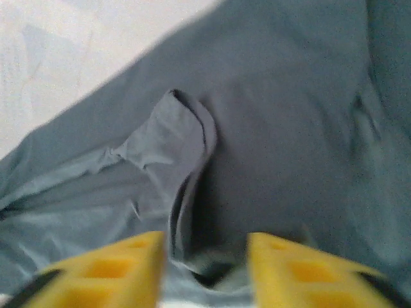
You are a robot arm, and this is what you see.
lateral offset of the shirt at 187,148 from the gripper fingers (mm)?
18 mm left or so.

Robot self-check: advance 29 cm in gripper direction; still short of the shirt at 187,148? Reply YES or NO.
NO

